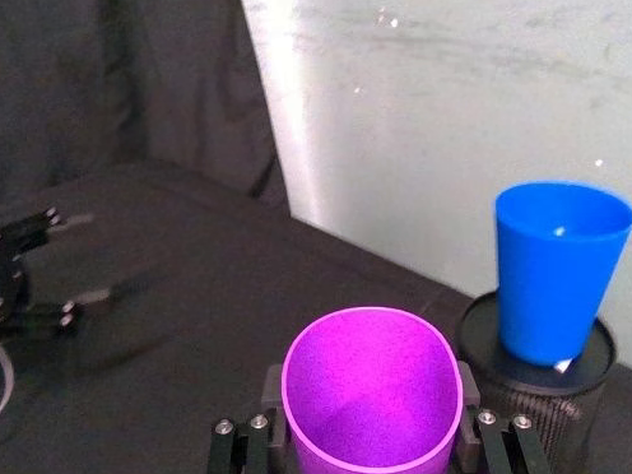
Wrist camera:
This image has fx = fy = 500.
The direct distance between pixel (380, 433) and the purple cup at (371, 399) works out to 1.4 cm.
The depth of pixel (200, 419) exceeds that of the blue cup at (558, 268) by 14.9 cm.
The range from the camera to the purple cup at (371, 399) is 17.5 cm.
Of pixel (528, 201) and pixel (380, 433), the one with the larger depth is pixel (528, 201).
